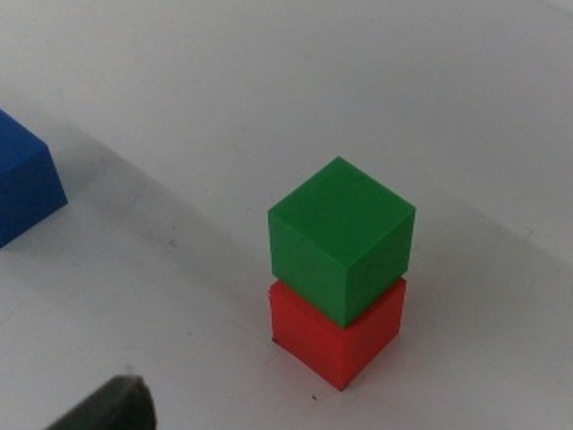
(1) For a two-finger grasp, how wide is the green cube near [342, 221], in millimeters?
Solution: 67 millimeters
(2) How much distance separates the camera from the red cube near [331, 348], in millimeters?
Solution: 410 millimeters
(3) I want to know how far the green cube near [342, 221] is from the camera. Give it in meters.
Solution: 0.370 meters
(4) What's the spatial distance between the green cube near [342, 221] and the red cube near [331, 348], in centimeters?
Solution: 7.5 centimeters
